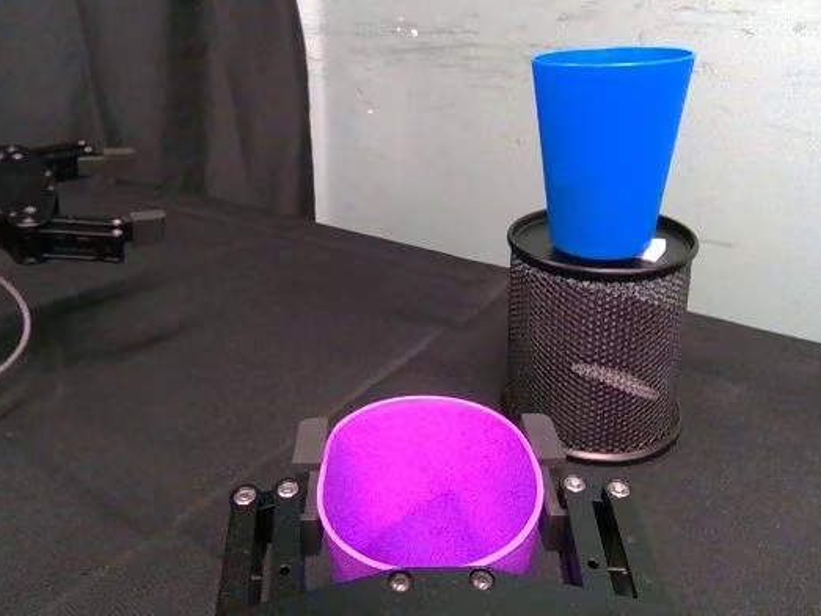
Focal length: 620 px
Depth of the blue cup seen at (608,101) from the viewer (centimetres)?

22.8 centimetres.

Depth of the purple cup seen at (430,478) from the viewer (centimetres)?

16.9 centimetres.

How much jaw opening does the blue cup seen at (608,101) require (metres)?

Looks like 0.050 metres.

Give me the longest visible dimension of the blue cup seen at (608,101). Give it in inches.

Approximately 3.8 inches.

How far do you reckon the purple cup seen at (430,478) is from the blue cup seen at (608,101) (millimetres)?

Roughly 148 millimetres in a straight line.

